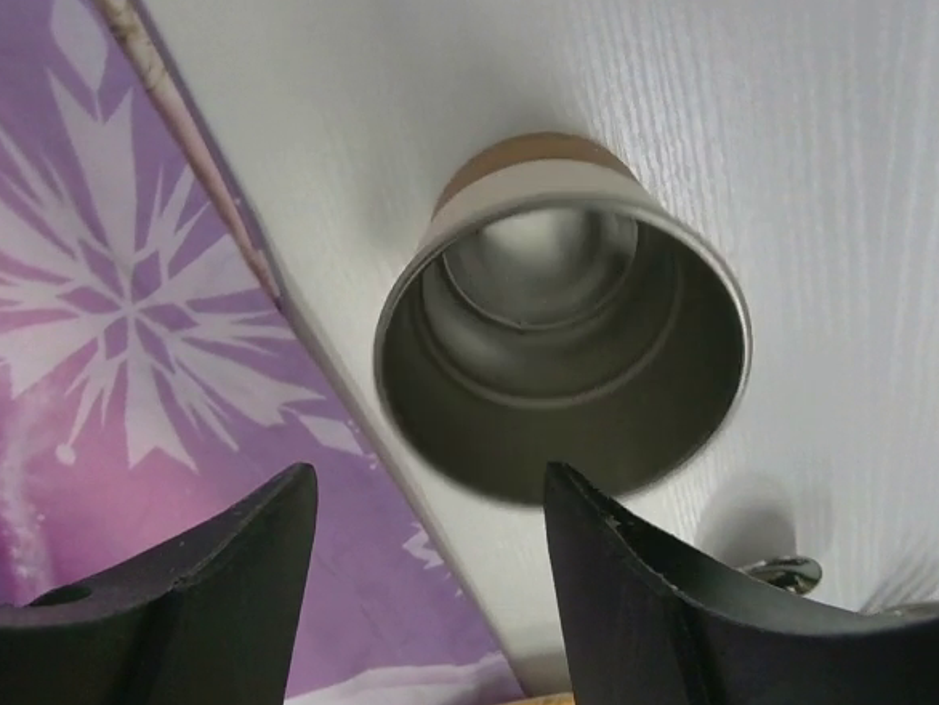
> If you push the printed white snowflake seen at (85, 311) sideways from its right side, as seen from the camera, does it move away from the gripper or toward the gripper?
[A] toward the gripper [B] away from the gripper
[B] away from the gripper
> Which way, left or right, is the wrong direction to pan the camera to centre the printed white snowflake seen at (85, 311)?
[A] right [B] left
[A] right
